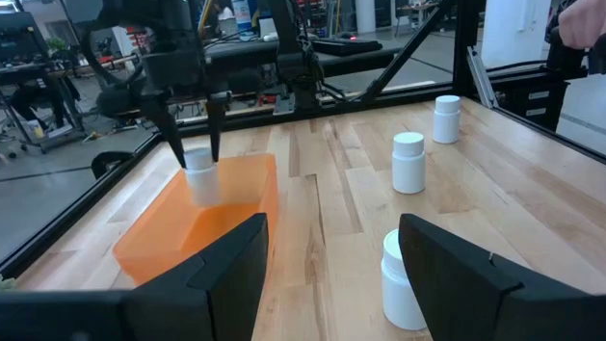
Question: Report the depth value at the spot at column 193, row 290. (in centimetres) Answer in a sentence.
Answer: From the lens, the spot at column 193, row 290 is about 5.7 centimeters away.

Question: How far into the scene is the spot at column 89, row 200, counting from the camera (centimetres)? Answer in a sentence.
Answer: From where the picture was taken, the spot at column 89, row 200 is about 48.0 centimeters away.

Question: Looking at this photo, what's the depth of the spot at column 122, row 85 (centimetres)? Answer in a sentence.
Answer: From where the picture was taken, the spot at column 122, row 85 is about 33.0 centimeters away.

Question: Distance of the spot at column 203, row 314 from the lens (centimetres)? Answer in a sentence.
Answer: The spot at column 203, row 314 sits 5.4 centimeters from the camera.

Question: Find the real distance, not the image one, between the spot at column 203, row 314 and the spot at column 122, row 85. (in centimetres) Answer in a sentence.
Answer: Taking depth into account, the spot at column 203, row 314 and the spot at column 122, row 85 are 34.6 centimeters apart.

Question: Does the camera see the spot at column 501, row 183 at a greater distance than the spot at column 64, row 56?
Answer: no

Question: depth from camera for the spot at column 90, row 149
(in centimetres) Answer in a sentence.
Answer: Seen from the camera, the spot at column 90, row 149 lies at a depth of 281.8 centimeters.

